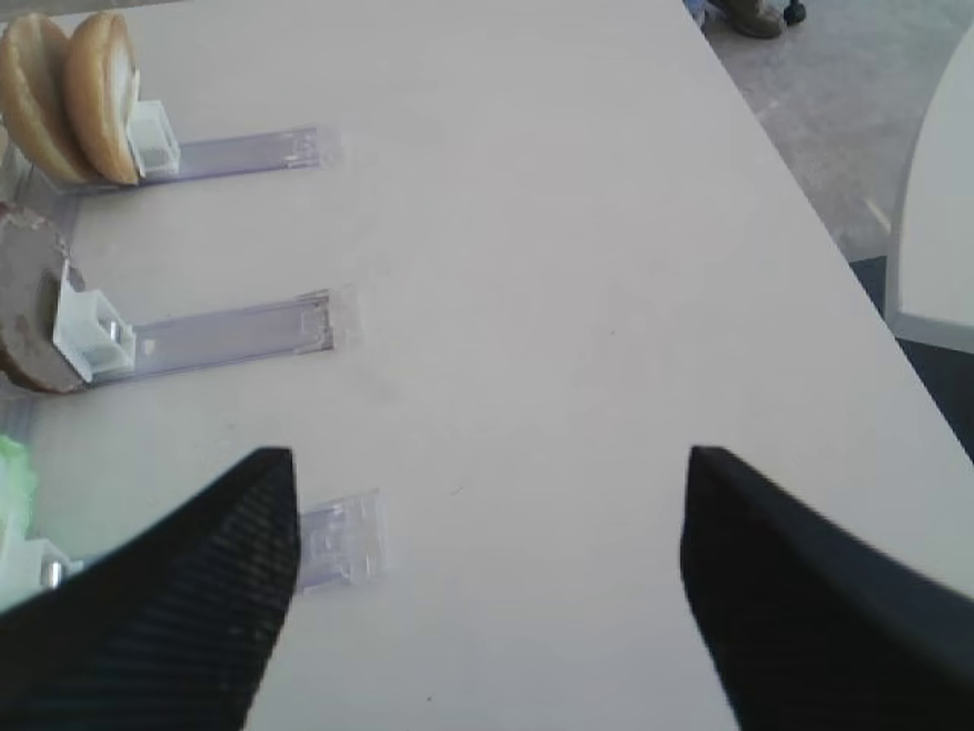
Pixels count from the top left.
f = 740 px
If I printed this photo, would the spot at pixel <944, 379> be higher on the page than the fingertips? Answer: yes
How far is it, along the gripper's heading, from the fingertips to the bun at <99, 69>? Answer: 330 mm
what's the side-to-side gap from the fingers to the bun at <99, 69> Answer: 211 mm left
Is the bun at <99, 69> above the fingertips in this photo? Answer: yes
